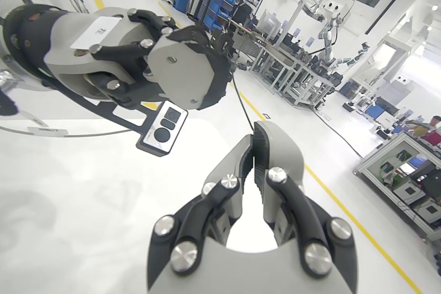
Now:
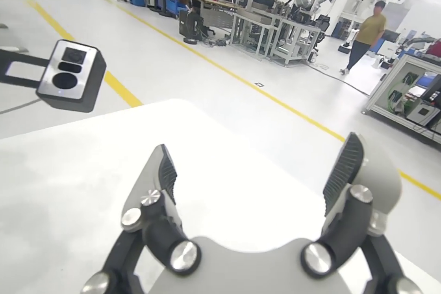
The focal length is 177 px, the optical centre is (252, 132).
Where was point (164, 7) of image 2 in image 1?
[202, 19]
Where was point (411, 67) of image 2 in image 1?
[407, 146]
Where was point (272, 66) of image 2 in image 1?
[282, 102]
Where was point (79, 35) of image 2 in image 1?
hidden
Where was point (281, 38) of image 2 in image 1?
[297, 81]
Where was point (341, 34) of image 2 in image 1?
[348, 92]
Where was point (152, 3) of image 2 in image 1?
[192, 13]
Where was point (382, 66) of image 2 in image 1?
[378, 133]
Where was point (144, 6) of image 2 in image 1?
[184, 13]
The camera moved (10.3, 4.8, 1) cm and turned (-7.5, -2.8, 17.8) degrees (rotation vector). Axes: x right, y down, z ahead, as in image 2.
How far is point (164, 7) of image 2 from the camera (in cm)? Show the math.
Same point in image 1: (202, 19)
Lens distortion: small
Without the rotation = (202, 19) rotated by (7.5, 2.8, -17.8) degrees = (169, 8)
Shift in x = 169 - 164 = 5 px, too small to triangulate
Depth ≈ 443.9 cm
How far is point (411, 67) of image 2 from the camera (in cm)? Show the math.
Same point in image 1: (407, 146)
Lens distortion: small
Without the rotation = (407, 146) rotated by (7.5, 2.8, -17.8) degrees = (419, 71)
Shift in x = 419 - 411 = 8 px, too small to triangulate
Depth ≈ 239.5 cm
